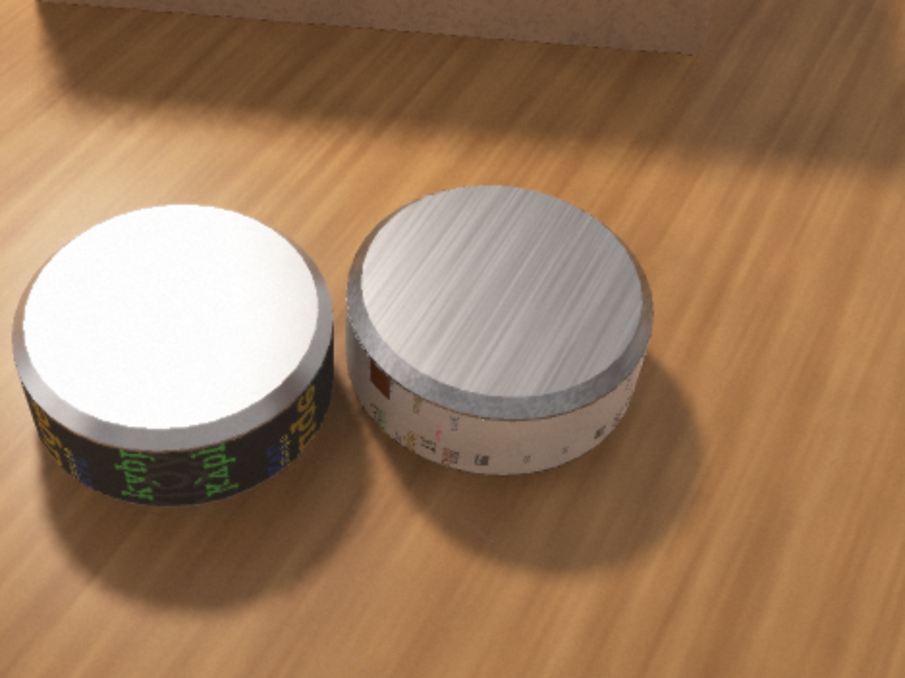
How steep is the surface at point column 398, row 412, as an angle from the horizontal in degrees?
90
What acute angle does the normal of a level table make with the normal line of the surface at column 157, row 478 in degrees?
90
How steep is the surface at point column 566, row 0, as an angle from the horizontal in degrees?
90
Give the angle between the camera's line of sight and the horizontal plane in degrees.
51
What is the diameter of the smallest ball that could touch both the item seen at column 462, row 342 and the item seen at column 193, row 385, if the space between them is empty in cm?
0.4
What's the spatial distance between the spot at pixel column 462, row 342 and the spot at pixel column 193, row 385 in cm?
7.0
